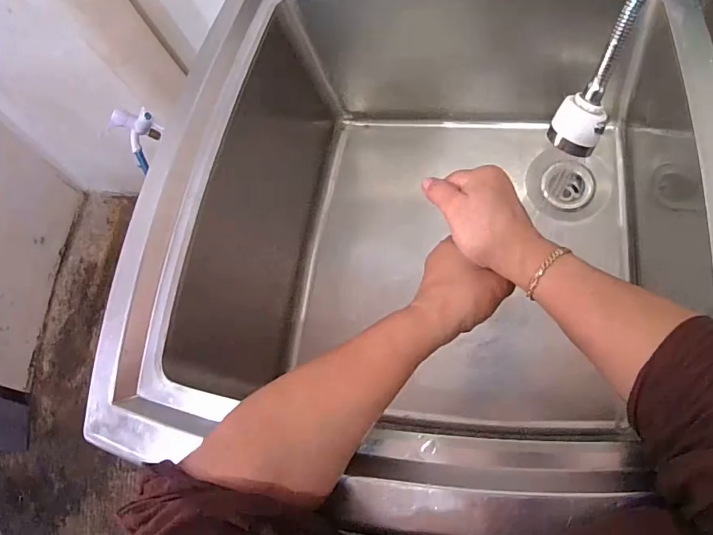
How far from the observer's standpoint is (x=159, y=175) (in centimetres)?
51.8

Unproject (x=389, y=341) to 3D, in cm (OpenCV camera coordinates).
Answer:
(2.3, 5.4, 36.3)

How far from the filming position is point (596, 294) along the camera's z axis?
1.049 feet

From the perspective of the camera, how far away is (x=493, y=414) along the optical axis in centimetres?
73.4

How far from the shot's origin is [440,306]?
0.381 meters

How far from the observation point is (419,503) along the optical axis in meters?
0.338

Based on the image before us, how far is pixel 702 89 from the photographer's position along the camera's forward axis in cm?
37.8

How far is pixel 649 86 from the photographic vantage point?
56.4 cm

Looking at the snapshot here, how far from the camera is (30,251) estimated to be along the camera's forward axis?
5.228 feet

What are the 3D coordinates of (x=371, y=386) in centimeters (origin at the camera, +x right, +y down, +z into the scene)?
(0.9, 8.5, 34.7)

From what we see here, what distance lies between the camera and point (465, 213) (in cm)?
38.0

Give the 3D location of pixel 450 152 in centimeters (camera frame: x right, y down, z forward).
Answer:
(15.6, -19.1, 79.7)
